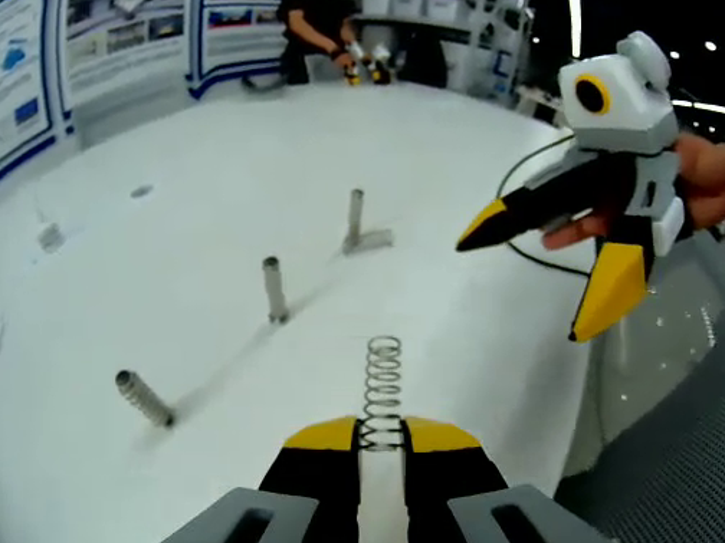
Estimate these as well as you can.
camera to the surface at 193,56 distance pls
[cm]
148.9 centimetres
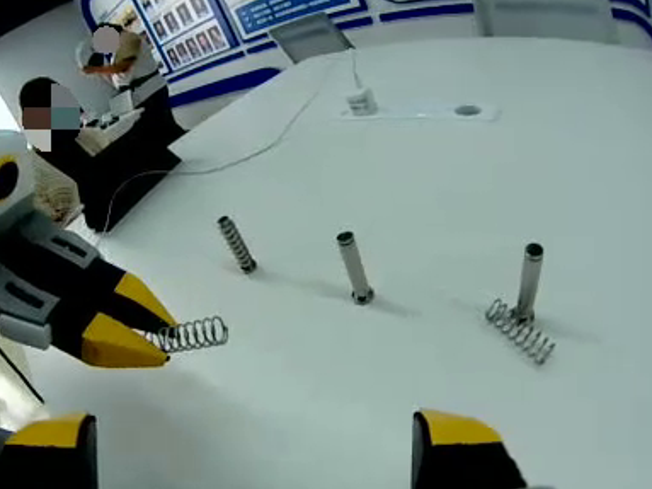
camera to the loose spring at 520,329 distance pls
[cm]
20.0 centimetres
